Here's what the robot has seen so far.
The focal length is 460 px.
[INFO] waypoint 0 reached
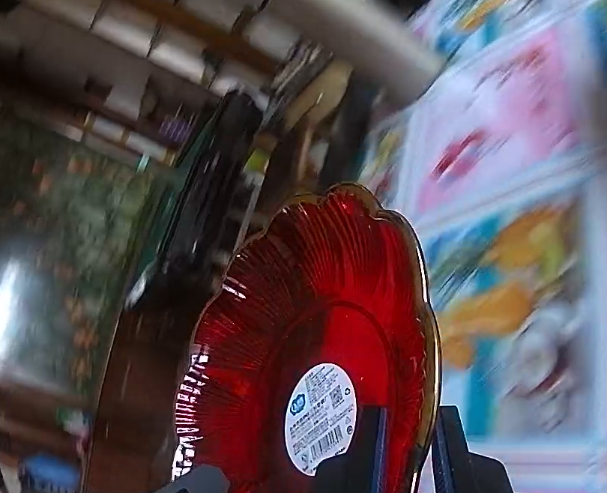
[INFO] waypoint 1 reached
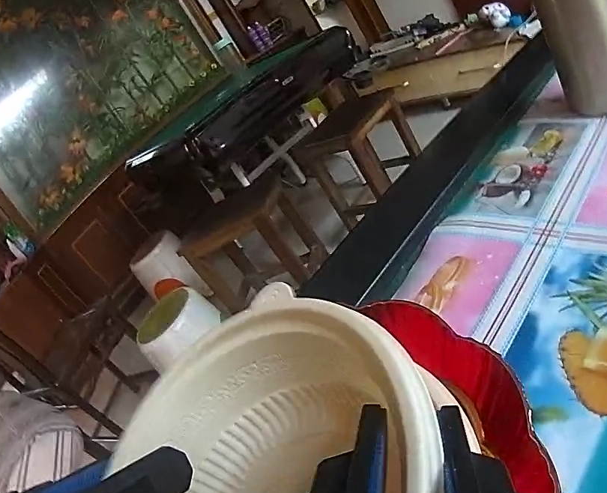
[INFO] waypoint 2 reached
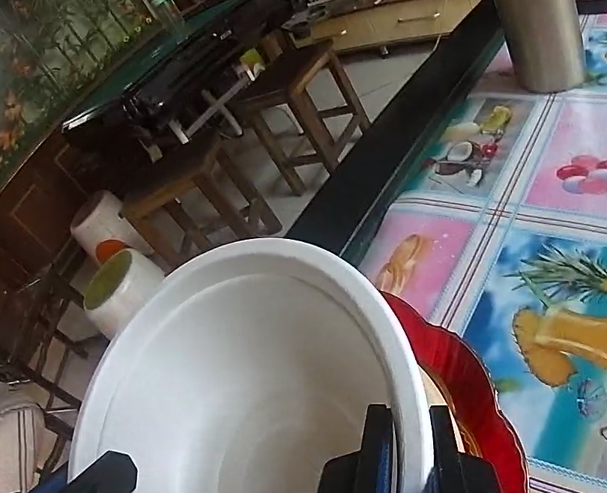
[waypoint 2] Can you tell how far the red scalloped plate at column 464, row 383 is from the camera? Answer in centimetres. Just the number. 16
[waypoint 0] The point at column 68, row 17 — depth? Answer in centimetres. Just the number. 260
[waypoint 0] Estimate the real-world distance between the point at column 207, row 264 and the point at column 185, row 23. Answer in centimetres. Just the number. 187
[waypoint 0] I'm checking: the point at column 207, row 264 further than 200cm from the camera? No.
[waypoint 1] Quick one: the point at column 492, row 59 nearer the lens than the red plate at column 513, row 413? No.
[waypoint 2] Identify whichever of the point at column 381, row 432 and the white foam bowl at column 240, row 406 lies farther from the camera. white foam bowl at column 240, row 406
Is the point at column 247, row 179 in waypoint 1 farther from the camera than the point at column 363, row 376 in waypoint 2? Yes.
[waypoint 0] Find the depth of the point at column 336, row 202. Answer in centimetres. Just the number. 17
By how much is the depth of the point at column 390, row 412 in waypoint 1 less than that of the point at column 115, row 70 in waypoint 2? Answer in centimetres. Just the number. 268
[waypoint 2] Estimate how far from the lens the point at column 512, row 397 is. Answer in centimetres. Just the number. 18
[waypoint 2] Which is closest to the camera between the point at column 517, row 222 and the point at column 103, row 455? point at column 103, row 455
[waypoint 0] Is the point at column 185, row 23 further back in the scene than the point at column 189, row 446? Yes.
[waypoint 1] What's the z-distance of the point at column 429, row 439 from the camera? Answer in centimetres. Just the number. 9
